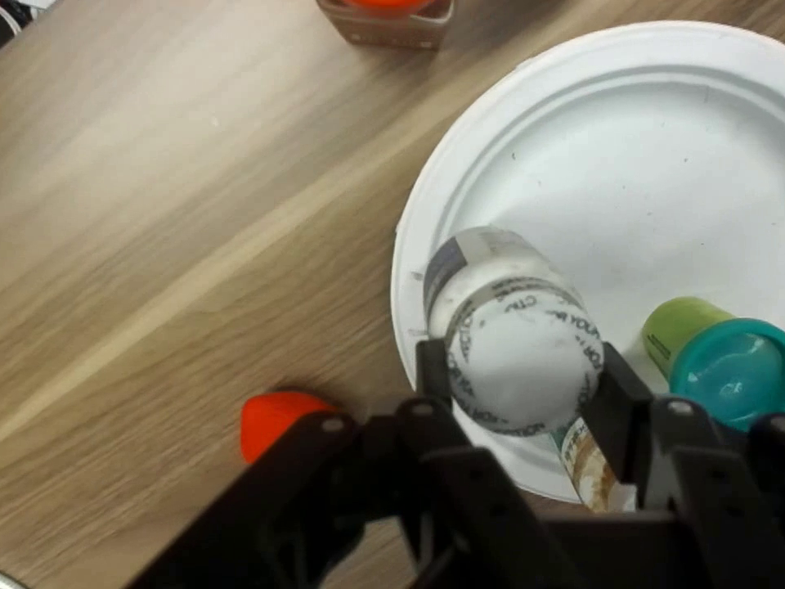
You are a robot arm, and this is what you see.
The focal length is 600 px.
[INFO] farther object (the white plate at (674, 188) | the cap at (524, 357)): The white plate
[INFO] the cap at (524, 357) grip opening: 3.9 cm
